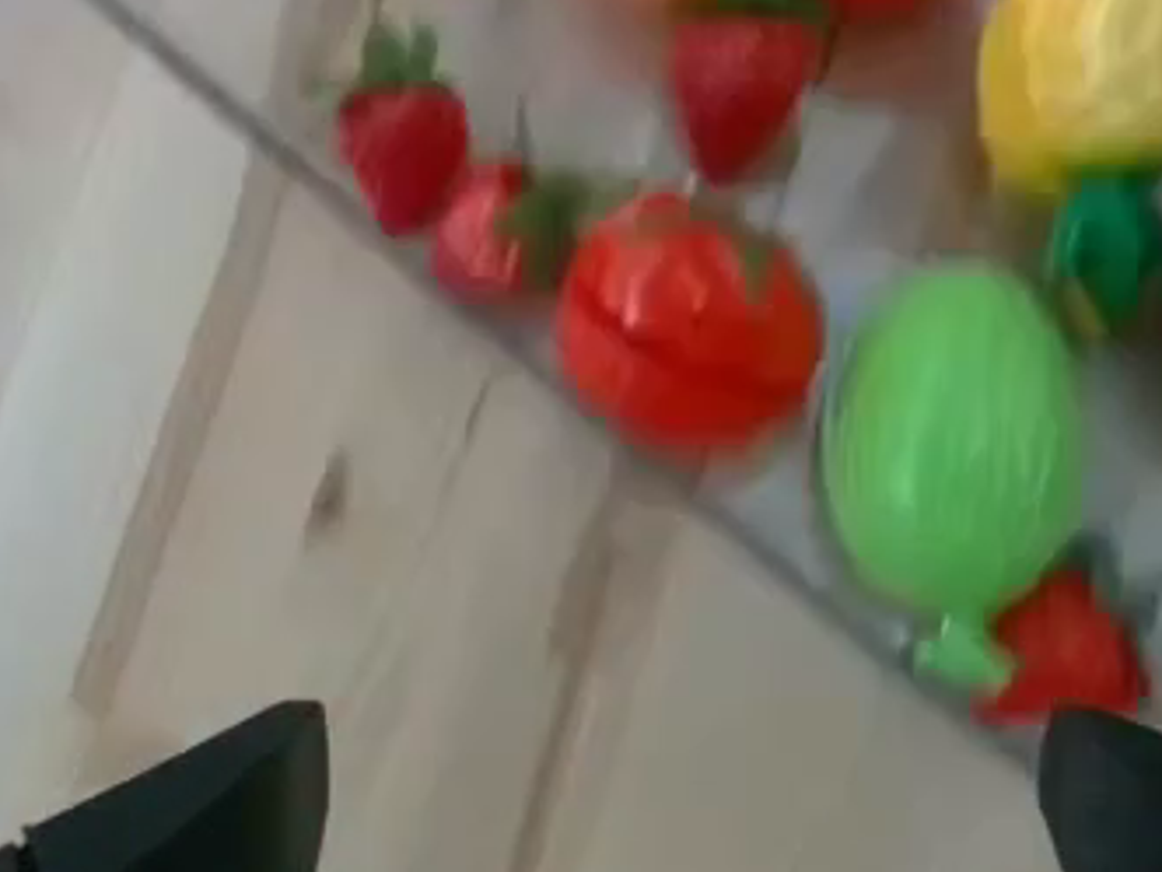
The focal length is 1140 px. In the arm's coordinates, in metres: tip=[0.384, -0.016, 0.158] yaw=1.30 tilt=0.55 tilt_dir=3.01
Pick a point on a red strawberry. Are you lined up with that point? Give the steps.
Red strawberry: pixel (1079, 667)
Where the gripper would land: (691, 768)
Gap right in the image ≈ 0.076 m
Gap up in the image ≈ 0.018 m
Image right, in the arm's axes = (cos(yaw), sin(yaw)) = (cos(1.30), sin(1.30)) = (0.267, 0.964)
Image up, in the arm's axes = (-sin(yaw), cos(yaw)) = (-0.964, 0.267)
Move = gap right × image right + gap up × image up = 0.076 × (0.267, 0.964) + 0.018 × (-0.964, 0.267) = (0.003, 0.078) m
Goal = tip + move = (0.384, -0.016) + (0.003, 0.078) = (0.387, 0.062) m
Distance to move = √(0.003² + 0.078²) = 0.078 m
Lined up (within 0.02 m)? 0.078 ≥ 0.02, so no
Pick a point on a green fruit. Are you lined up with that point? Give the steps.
Green fruit: pixel (953, 421)
Where the gripper would land: (691, 768)
Gap right in the image ≈ 0.052 m
Gap up in the image ≈ 0.064 m
Image right, in the arm's axes = (cos(yaw), sin(yaw)) = (cos(1.30), sin(1.30)) = (0.267, 0.964)
Image up, in the arm's axes = (-sin(yaw), cos(yaw)) = (-0.964, 0.267)
Move = gap right × image right + gap up × image up = 0.052 × (0.267, 0.964) + 0.064 × (-0.964, 0.267) = (-0.048, 0.067) m
Goal = tip + move = (0.384, -0.016) + (-0.048, 0.067) = (0.336, 0.051) m
Distance to move = √((-0.048)² + 0.067²) = 0.082 m
Lined up (within 0.02 m)? 0.082 ≥ 0.02, so no
